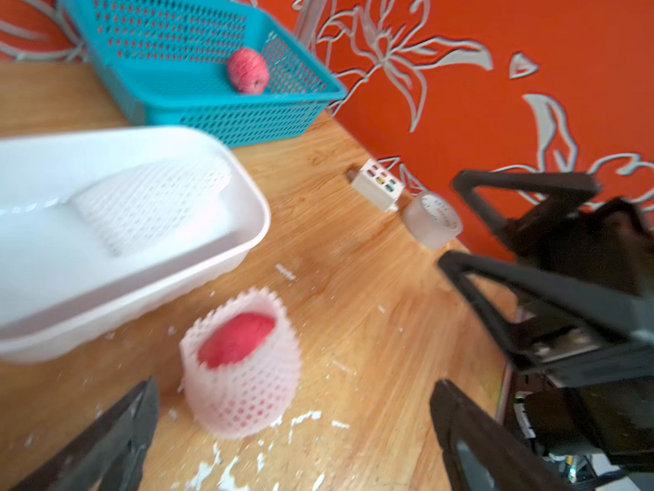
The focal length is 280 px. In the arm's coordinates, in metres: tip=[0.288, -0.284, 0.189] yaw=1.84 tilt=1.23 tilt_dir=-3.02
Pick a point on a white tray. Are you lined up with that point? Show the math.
White tray: at (15, 287)
Spot straight below the gripper: (212, 453)
Error right in the picture ≈ -0.174 m
Error up in the picture ≈ 0.092 m
Picture right, in the arm's axes = (cos(yaw), sin(yaw)) = (cos(1.84), sin(1.84)) = (-0.266, 0.964)
Picture up, in the arm's axes = (-sin(yaw), cos(yaw)) = (-0.964, -0.266)
Move = error right * picture right + error up * picture up = -0.174 * (-0.266, 0.964) + 0.092 * (-0.964, -0.266) = (-0.042, -0.192) m
Goal = tip + move = (0.288, -0.284) + (-0.042, -0.192) = (0.246, -0.476) m
Length of the move = sqrt((-0.042)^2 + (-0.192)^2) = 0.197 m
Lined up (within 0.02 m)? 0.197 >= 0.02, so no
